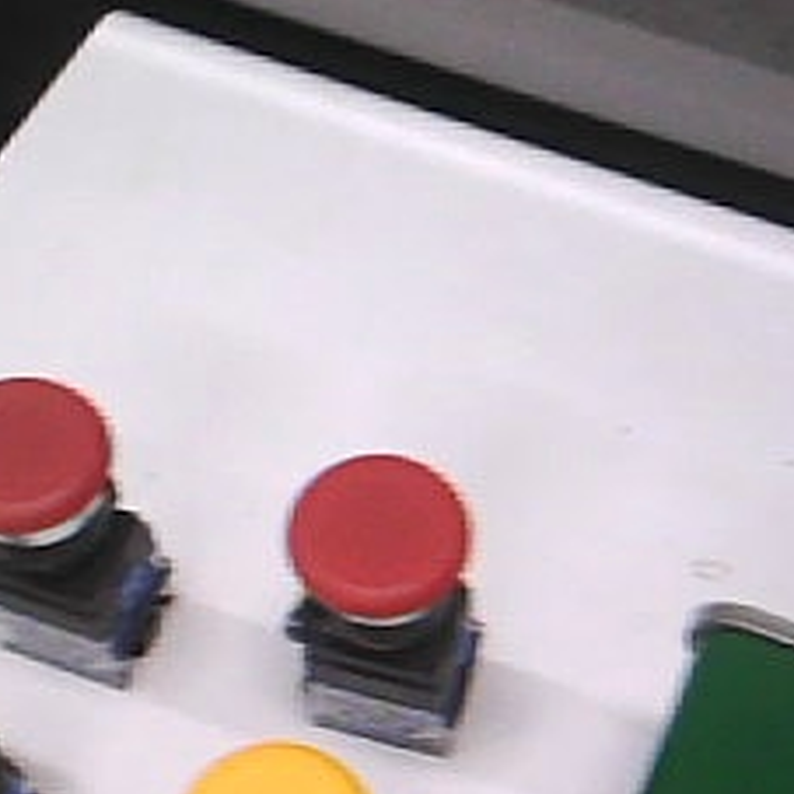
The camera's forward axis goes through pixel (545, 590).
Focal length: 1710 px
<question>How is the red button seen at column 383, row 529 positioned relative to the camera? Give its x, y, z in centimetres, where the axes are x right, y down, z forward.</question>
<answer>-3.3, -1.2, 34.6</answer>
